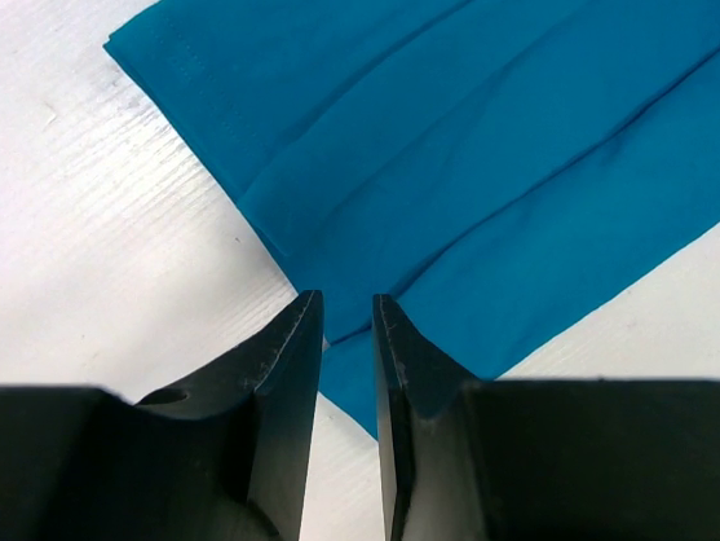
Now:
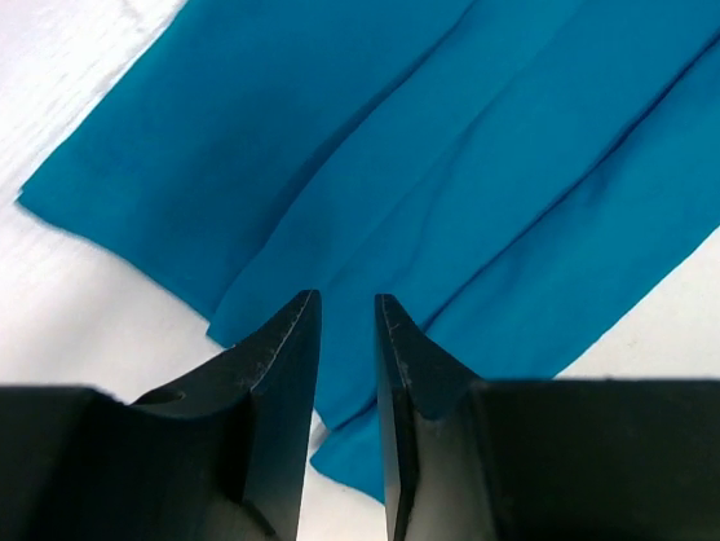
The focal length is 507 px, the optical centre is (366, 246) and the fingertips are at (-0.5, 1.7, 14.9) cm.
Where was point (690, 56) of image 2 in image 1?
[711, 48]
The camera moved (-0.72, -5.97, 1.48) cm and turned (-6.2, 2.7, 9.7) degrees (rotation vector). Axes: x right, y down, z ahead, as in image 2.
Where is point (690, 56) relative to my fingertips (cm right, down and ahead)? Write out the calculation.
Match in image 1: (711, 48)
Lens distortion: small
Corrected for the turn = (711, 48) rotated by (6.2, -2.7, -9.7) degrees = (652, -67)
Parallax in y = -67 - 56 = -123 px
Pixels from centre = -67 - 246 = -313 px
Depth = (focal length * move down - pixels from centre * move ahead) / parallax = (507 * (-5.97) - (-313) * 1.48) / (-123) = (-3026.79 - (-463.24)) / (-123) = -2563.55 / (-123) = 20.8 cm
Right of the camera ≈ 13.5 cm
Down from the camera ≈ -8.0 cm
Offset = (right, down, depth) - fingertips = (13.5, -8.0, 20.8) - (-0.5, 1.7, 14.9) = (14.0, -9.7, 5.9) cm
Is that point where the fingertips would close? no
